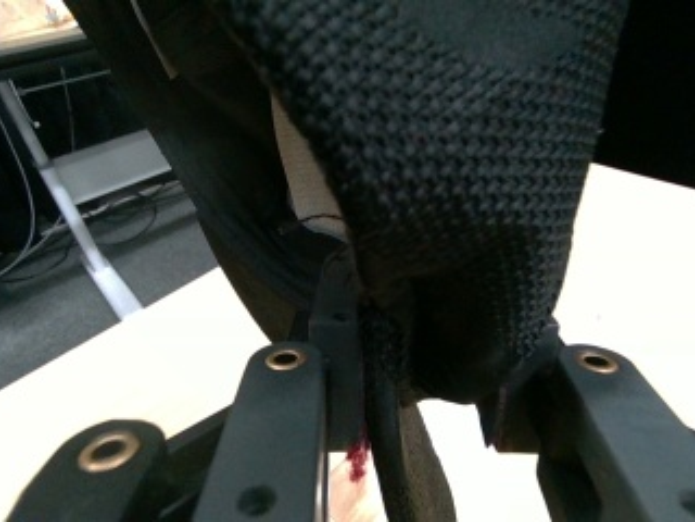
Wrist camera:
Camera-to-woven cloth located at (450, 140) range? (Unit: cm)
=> 5.3
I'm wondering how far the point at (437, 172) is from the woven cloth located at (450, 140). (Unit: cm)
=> 0.4
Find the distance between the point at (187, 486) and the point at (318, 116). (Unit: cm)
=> 4.9
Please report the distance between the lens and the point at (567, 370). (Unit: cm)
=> 6.9
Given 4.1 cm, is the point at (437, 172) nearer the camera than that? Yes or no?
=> no
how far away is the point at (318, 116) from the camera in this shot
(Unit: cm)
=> 4.9
